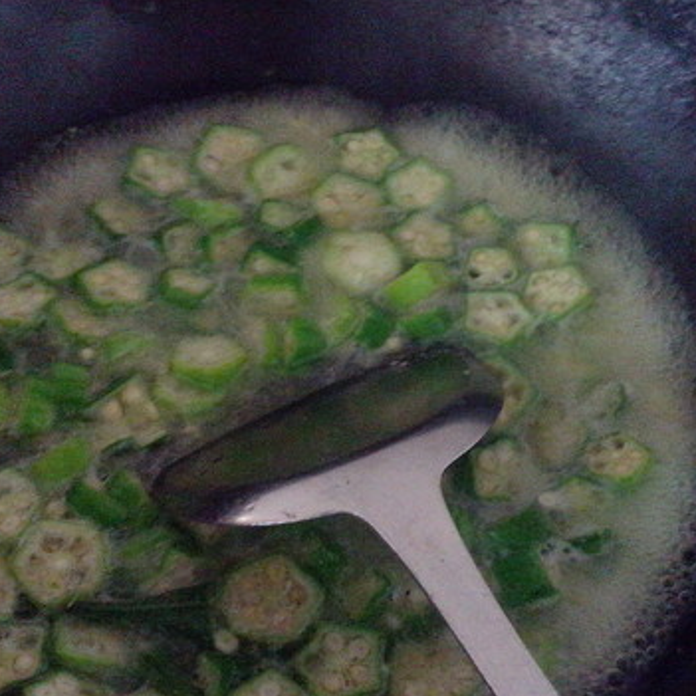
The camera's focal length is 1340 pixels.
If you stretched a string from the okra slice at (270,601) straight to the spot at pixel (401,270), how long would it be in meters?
Somewhere around 0.083 m.
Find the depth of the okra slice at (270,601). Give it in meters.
It's about 0.267 m away.
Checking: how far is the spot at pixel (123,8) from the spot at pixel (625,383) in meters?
I get 0.141 m.
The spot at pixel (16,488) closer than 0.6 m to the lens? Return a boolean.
true
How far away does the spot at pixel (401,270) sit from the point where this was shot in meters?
The depth is 0.302 m.
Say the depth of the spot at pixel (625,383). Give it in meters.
0.289 m.
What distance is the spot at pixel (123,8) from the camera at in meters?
Looks like 0.304 m.
